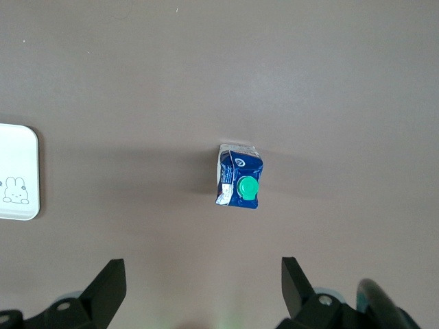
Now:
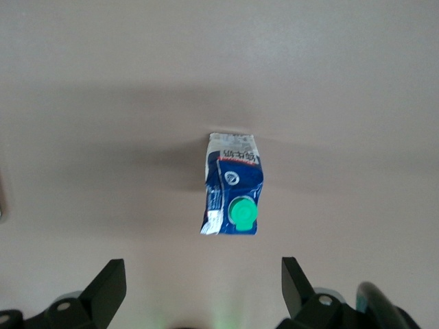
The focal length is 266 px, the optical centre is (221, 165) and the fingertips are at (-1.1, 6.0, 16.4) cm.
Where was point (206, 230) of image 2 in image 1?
[220, 200]
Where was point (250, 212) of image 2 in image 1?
[253, 186]
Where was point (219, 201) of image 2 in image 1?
[230, 176]
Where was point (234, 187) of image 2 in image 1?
[241, 167]
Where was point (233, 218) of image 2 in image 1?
[240, 190]
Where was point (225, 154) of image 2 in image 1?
[234, 151]
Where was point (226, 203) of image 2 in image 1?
[236, 179]
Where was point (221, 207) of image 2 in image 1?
[232, 181]
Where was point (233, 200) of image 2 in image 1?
[241, 178]
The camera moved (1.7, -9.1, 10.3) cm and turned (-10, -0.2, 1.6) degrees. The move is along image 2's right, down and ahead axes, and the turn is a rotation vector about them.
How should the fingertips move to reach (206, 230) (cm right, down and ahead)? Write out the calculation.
In image 1: (220, 200)
Lens distortion: small
Corrected for the turn = (220, 200) rotated by (10, 0.2, -1.6) degrees = (221, 153)
Shift in y = 153 − 230 = -77 px
Pixels from centre = 153 − 165 = -12 px
Depth = (focal length × move down − pixels from centre × move ahead) ÷ shift = (266 × (-9.1) − (-12) × 10.3) ÷ (-77) = (-2420.6 − (-123.6)) ÷ (-77) = -2297 ÷ (-77) = 29.8 cm
Right of the camera = (x − centre x) × depth ÷ focal length = (206 − 221) × 29.8 ÷ 266 = -1.7 cm
Down from the camera = (y − centre y) × depth ÷ focal length = (230 − 165) × 29.8 ÷ 266 = 7.3 cm
Offset = (right, down, depth) − fingertips = (-1.7, 7.3, 29.8) − (-1.1, 6.0, 16.4) = (-0.6, 1.3, 13.4) cm
Between the fingers? no
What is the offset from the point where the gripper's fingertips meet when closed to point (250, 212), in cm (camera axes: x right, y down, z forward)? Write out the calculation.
In image 1: (253, 186)
Lens distortion: small
Corrected for the turn = (253, 186) rotated by (10, 0.2, -1.6) degrees = (254, 139)
Shift in y = 139 − 212 = -73 px
Pixels from centre = 139 − 165 = -26 px
Depth = (focal length × move down − pixels from centre × move ahead) ÷ shift = (266 × (-9.1) − (-26) × 10.3) ÷ (-73) = (-2420.6 − (-267.8)) ÷ (-73) = -2152.8 ÷ (-73) = 29.5 cm
Right of the camera = (x − centre x) × depth ÷ focal length = (250 − 221) × 29.5 ÷ 266 = 3.2 cm
Down from the camera = (y − centre y) × depth ÷ focal length = (212 − 165) × 29.5 ÷ 266 = 5.2 cm
Offset = (right, down, depth) − fingertips = (3.2, 5.2, 29.5) − (-1.1, 6.0, 16.4) = (4.3, -0.8, 13.1) cm
Between the fingers? no
